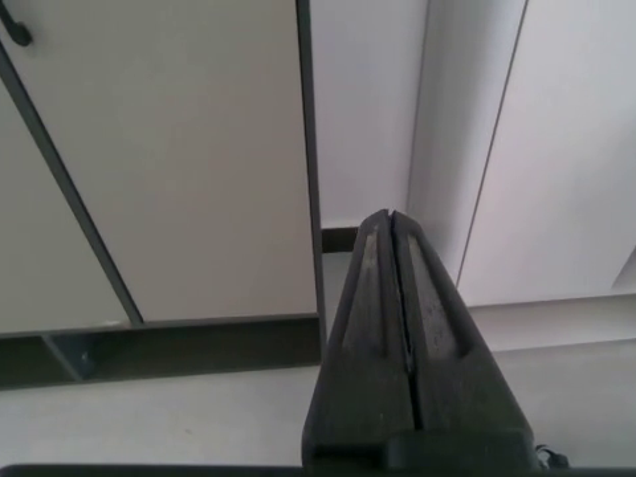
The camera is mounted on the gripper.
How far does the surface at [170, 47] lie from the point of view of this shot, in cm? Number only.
35.4
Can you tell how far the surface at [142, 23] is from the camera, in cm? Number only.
34.2
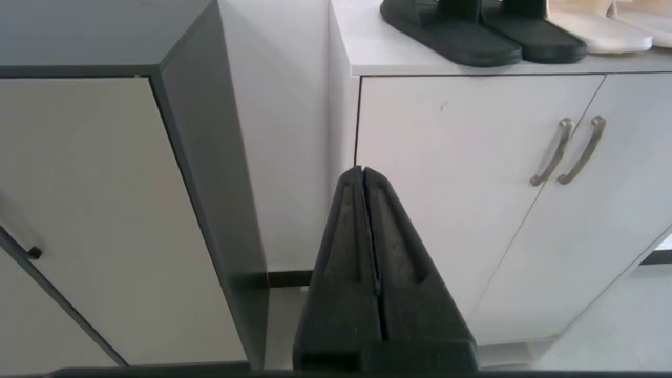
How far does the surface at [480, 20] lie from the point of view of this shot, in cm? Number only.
35.4
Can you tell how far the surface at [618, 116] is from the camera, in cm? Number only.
36.1
